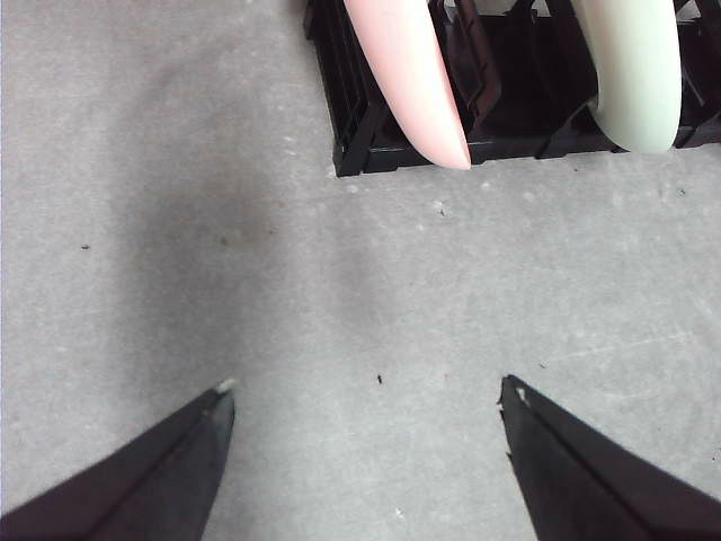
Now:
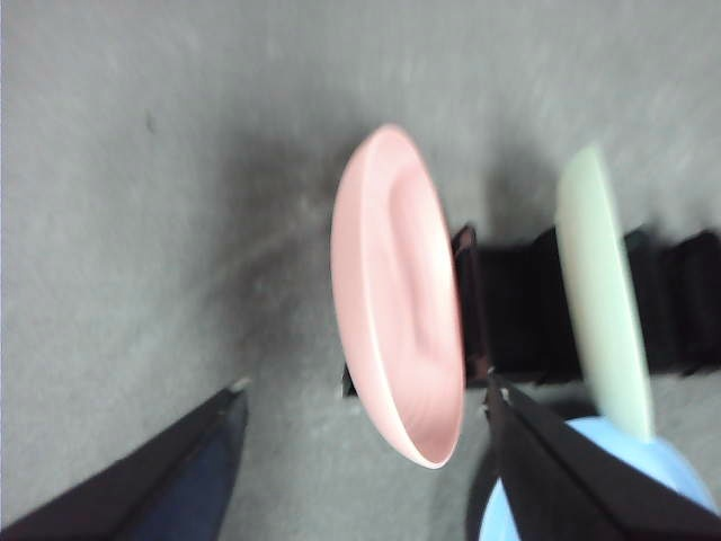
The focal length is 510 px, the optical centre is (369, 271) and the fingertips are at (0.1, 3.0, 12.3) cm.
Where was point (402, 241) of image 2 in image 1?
out of view
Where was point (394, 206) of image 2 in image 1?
out of view
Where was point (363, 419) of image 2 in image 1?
[362, 198]
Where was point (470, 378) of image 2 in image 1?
[471, 132]
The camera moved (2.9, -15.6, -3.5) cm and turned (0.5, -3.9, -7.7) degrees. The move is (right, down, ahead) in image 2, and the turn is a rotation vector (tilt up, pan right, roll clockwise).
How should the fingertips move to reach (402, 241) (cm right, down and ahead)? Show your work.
Match in image 1: out of view, so can't triangulate
Depth by eye ≈ 38.0 cm
Right of the camera = (x - centre x) × depth / focal length = (402 - 369) × 38.0 / 510 = 2.5 cm
Down from the camera = (y - centre y) × depth / focal length = (241 - 271) × 38.0 / 510 = -2.2 cm
Offset = (right, down, depth) - fingertips = (2.5, -2.2, 38.0) - (0.1, 3.0, 12.3) = (2.4, -5.2, 25.7) cm
Between the fingers? no
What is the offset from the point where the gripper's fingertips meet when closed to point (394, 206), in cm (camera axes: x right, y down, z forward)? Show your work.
Match in image 1: out of view, so can't triangulate
Depth by eye ≈ 37.2 cm
Right of the camera = (x - centre x) × depth / focal length = (394 - 369) × 37.2 / 510 = 1.8 cm
Down from the camera = (y - centre y) × depth / focal length = (206 - 271) × 37.2 / 510 = -4.7 cm
Offset = (right, down, depth) - fingertips = (1.8, -4.7, 37.2) - (0.1, 3.0, 12.3) = (1.7, -7.7, 24.9) cm
Between the fingers? no
